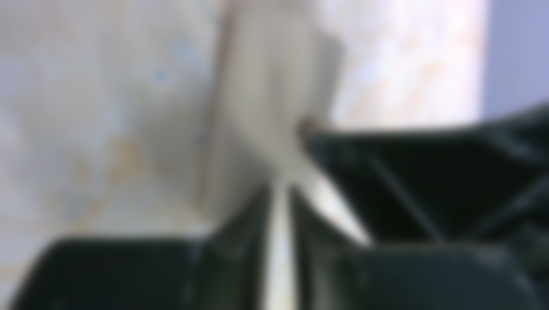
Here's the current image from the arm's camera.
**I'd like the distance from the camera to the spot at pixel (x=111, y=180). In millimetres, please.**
Approximately 115 millimetres

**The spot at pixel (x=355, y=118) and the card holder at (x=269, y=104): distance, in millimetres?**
Approximately 96 millimetres

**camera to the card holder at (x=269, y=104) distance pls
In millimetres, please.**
Approximately 137 millimetres

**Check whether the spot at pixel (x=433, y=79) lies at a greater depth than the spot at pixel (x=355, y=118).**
Yep

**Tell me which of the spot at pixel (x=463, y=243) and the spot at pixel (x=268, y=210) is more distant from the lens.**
The spot at pixel (x=268, y=210)

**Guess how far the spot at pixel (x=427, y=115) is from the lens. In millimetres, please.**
Approximately 284 millimetres

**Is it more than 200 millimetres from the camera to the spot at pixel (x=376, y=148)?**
Nope

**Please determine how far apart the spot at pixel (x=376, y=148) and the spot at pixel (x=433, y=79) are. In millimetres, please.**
Approximately 205 millimetres

